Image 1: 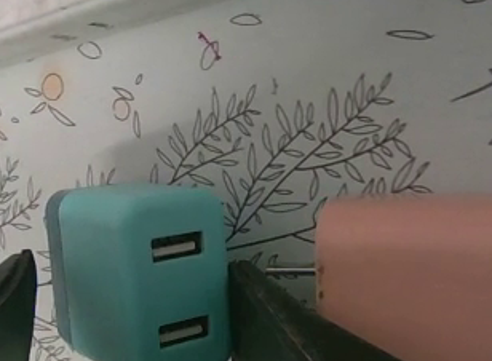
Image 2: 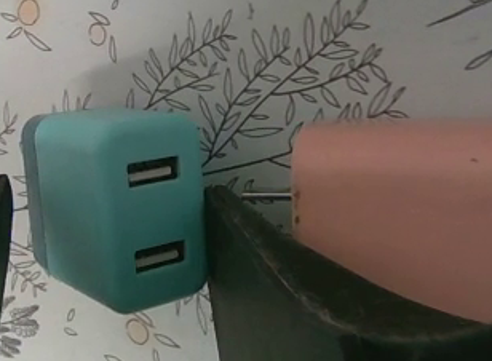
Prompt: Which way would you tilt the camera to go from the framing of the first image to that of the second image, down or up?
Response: down

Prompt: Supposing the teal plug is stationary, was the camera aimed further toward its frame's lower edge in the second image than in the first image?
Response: yes

